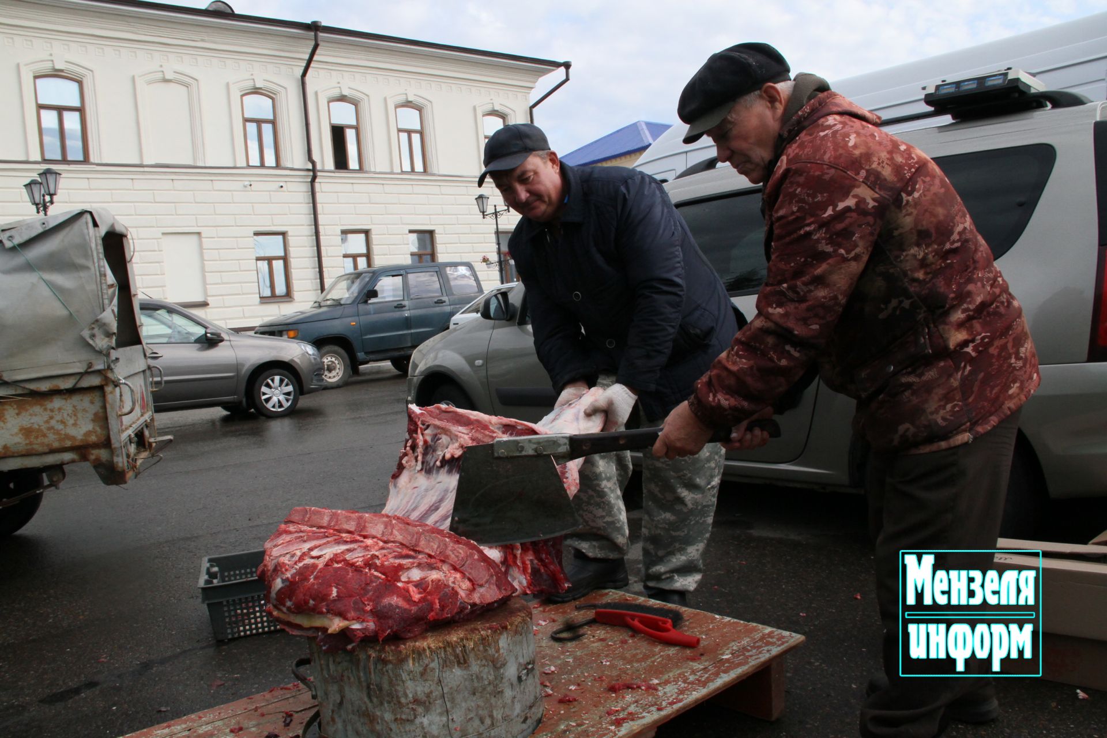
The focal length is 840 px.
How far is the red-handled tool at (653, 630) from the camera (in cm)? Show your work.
Opposite edges: (596, 609), (700, 642)
True size across the view ≈ 37.6 cm
Apparent size = √((700 − 596)² + (642 − 609)²) = 109 px
Depth = focal length × true size ÷ apparent size = 840 × 37.6 ÷ 109 = 289.8 cm
